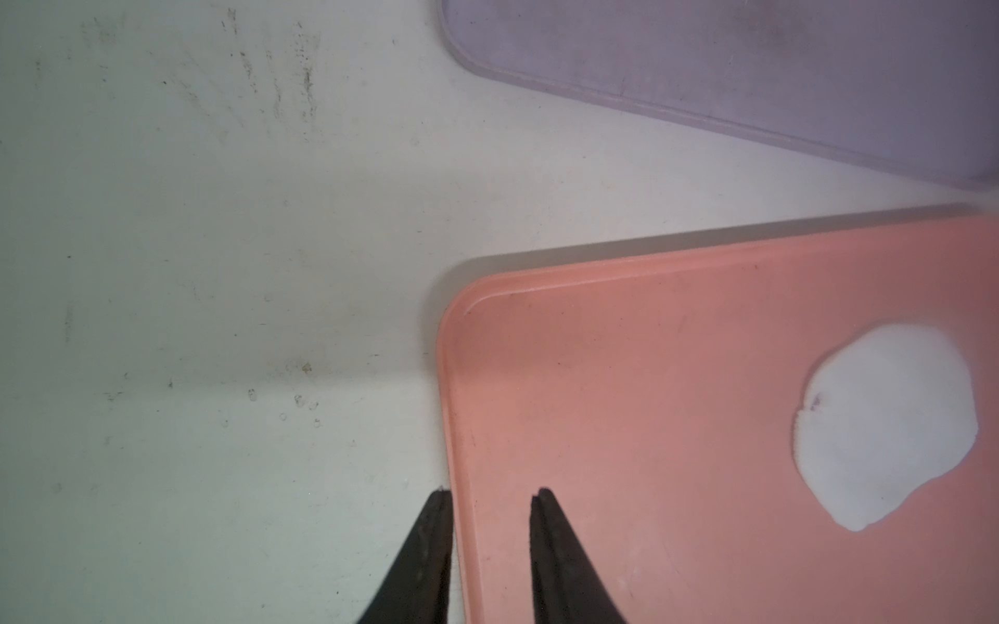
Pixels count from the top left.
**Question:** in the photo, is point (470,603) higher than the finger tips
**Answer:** no

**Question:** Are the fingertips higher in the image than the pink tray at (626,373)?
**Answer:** no

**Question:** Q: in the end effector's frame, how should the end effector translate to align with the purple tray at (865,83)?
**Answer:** right: 23.2 centimetres; up: 10.7 centimetres

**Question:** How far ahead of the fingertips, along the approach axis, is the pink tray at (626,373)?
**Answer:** about 9.3 centimetres

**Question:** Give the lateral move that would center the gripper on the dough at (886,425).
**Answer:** right: 22.4 centimetres

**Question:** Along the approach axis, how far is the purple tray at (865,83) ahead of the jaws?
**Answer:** about 19.2 centimetres

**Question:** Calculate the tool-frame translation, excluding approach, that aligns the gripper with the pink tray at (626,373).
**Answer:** right: 7.1 centimetres; down: 2.8 centimetres

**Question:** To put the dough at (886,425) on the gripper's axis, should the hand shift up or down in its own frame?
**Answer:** down

